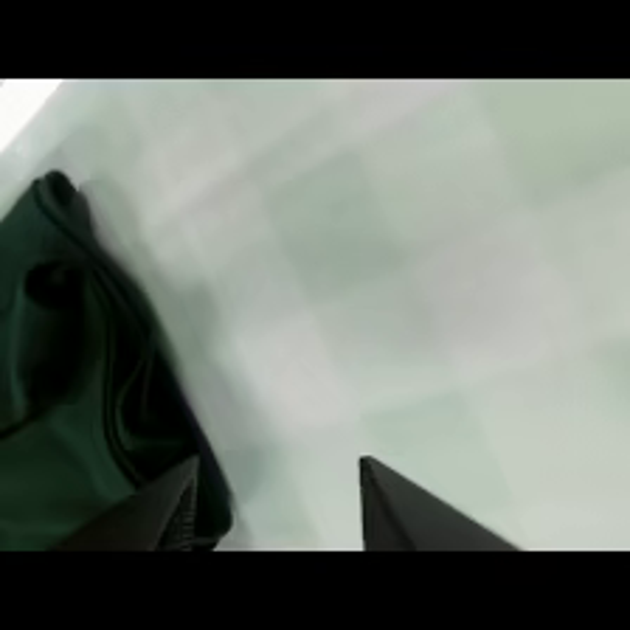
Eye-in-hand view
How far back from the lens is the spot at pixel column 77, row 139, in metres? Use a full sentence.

The distance from the camera to the spot at pixel column 77, row 139 is 0.281 metres.

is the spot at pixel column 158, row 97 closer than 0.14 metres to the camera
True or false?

false

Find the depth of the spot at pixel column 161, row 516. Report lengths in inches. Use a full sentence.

Measured from the camera, the spot at pixel column 161, row 516 is 5.9 inches away.

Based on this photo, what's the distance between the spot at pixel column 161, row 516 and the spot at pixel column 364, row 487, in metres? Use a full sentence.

The direct distance between the spot at pixel column 161, row 516 and the spot at pixel column 364, row 487 works out to 0.066 metres.

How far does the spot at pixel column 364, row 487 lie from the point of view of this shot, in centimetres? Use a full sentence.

Measured from the camera, the spot at pixel column 364, row 487 is 18.9 centimetres away.

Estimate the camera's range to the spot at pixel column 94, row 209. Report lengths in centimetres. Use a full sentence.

The camera sees the spot at pixel column 94, row 209 at a depth of 28.7 centimetres.

